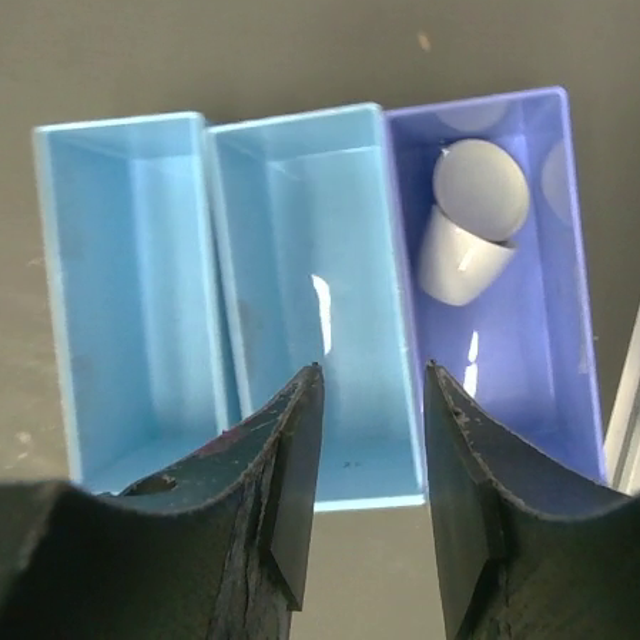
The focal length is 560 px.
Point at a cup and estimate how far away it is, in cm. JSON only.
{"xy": [459, 262], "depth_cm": 25.6}
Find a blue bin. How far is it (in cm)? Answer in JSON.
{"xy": [123, 197], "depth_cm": 29.7}
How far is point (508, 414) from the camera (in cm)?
30.0
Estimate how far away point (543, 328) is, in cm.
29.5
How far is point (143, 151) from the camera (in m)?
0.287
